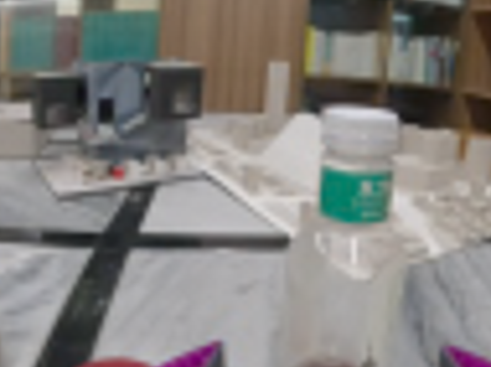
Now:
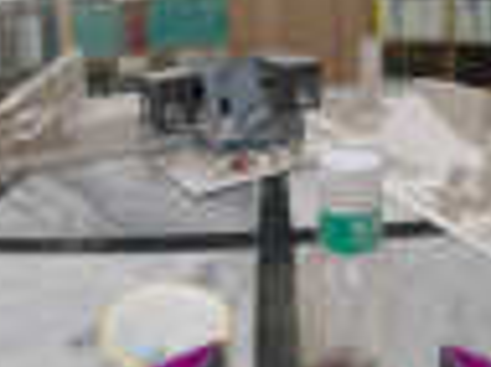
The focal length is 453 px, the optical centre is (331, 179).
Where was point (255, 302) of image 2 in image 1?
[67, 296]
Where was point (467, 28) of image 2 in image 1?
[400, 68]
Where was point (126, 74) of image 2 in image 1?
hidden
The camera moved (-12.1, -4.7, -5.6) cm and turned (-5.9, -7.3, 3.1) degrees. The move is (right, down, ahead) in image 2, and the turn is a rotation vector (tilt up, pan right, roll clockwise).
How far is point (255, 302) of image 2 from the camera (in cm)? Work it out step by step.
In image 1: (67, 296)
Lens distortion: too large to triangulate
Depth ~ 47.7 cm
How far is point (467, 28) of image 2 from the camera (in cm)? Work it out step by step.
In image 1: (400, 68)
Lens distortion: too large to triangulate
Depth ~ 246.4 cm
